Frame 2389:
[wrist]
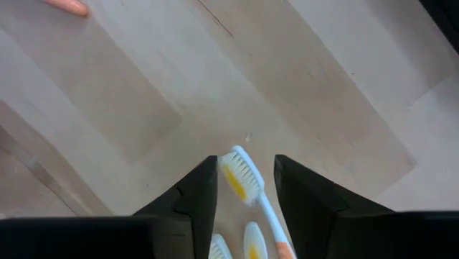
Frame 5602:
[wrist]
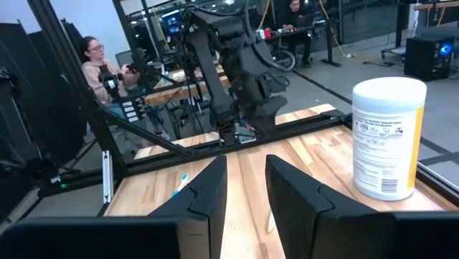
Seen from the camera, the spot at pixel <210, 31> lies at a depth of 47.0 cm.
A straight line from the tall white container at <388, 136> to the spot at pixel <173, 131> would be 163.8 cm long.
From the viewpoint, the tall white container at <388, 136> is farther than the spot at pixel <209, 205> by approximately 32.3 cm.
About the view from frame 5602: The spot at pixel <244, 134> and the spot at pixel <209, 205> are 69.9 cm apart.
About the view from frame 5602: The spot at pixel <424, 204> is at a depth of 41.8 cm.
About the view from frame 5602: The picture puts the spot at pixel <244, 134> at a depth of 75.8 cm.
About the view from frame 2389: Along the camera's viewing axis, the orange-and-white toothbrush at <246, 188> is 13.6 cm out.
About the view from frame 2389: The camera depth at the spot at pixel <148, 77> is 14.0 cm.
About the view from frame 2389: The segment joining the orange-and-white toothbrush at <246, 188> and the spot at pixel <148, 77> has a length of 8.8 cm.
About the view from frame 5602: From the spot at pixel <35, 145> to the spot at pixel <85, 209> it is 25.7 cm.
